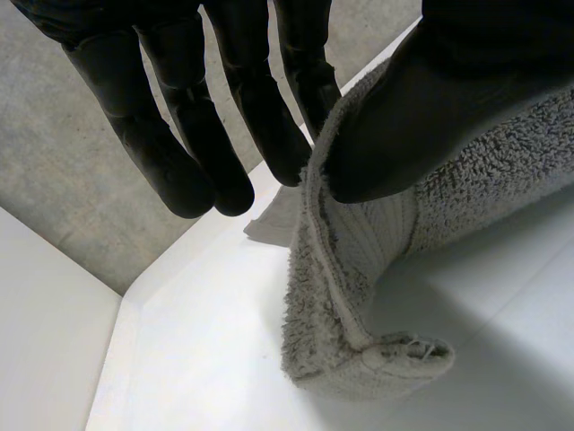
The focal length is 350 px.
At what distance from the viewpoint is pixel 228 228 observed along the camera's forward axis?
50.0 centimetres

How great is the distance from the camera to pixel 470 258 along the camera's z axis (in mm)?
191

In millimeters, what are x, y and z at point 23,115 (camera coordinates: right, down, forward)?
(-409, -160, 540)

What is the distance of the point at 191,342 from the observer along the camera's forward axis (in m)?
0.331

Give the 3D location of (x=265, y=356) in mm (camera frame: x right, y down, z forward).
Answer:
(-15, 96, 246)

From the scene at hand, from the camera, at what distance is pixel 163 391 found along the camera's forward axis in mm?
305

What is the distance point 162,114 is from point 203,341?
42.6cm

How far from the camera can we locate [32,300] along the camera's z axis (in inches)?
18.33

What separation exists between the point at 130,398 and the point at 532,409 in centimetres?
33.9

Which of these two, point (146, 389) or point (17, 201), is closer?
point (146, 389)

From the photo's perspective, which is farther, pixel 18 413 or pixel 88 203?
pixel 88 203

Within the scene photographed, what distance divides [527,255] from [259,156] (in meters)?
0.538

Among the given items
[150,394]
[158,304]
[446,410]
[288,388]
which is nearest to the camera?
[446,410]

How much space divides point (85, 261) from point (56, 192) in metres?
0.129

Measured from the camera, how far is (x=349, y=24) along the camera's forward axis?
0.647 m

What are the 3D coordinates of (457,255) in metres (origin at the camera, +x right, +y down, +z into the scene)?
(0.096, 0.021, 0.198)

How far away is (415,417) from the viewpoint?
0.497ft

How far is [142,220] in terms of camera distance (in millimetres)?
633

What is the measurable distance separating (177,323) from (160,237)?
30.0cm

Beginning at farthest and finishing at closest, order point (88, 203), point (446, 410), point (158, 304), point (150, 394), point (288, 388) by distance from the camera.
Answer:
point (88, 203)
point (158, 304)
point (150, 394)
point (288, 388)
point (446, 410)

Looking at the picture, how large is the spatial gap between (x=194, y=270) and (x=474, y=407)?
38.2 cm

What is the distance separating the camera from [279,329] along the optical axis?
25.6 centimetres
